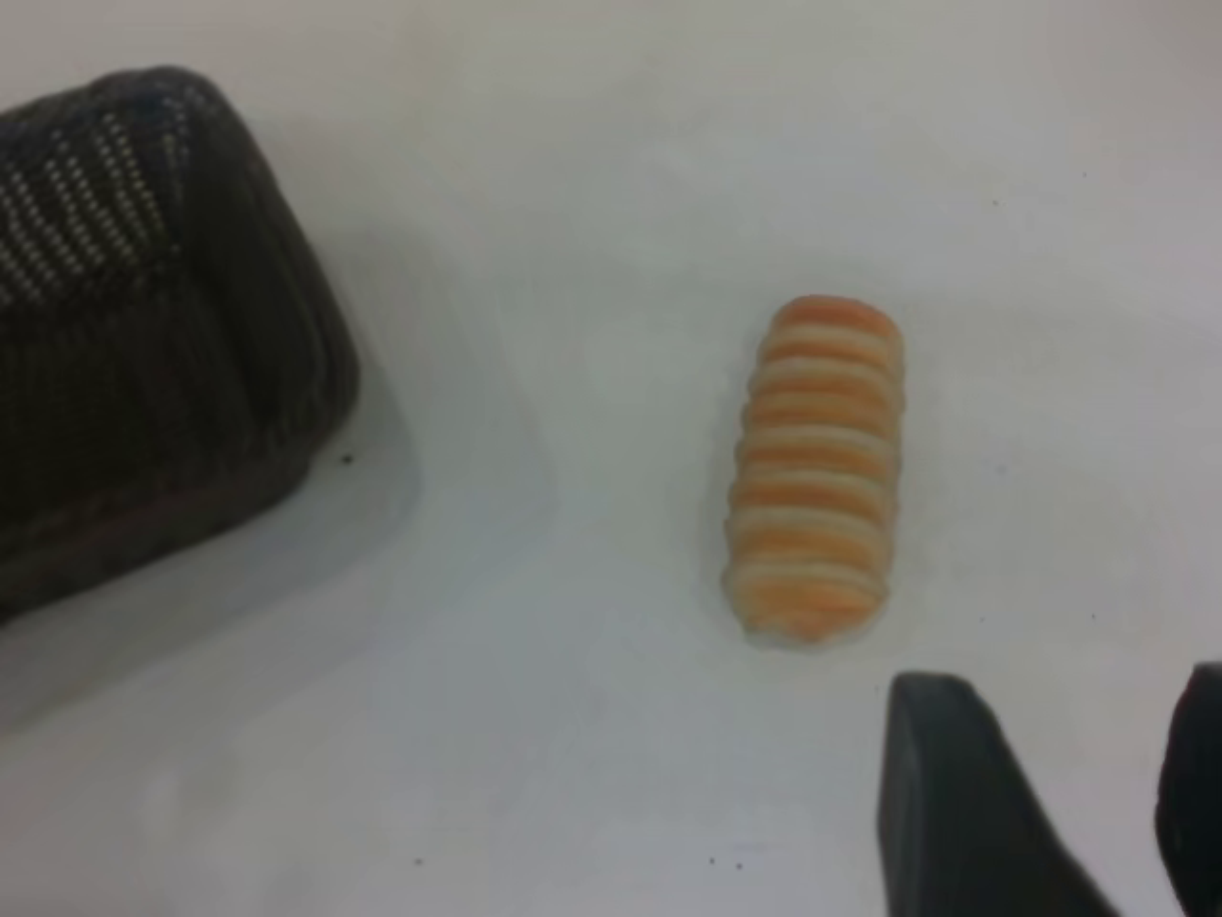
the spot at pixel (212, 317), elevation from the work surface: 0.038 metres
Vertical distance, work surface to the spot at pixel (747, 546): 0.032 metres
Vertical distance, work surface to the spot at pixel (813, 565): 0.038 metres
